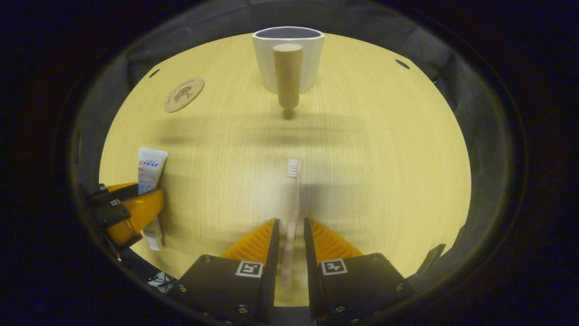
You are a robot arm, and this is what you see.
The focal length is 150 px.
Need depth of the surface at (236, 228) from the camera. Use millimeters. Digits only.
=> 156
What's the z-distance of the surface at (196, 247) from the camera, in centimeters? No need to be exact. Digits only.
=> 15
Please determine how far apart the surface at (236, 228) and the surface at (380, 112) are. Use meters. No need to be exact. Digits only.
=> 0.27
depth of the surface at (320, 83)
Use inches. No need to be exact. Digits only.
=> 7
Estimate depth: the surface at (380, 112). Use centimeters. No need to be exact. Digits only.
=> 17
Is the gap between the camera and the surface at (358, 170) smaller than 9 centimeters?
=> No
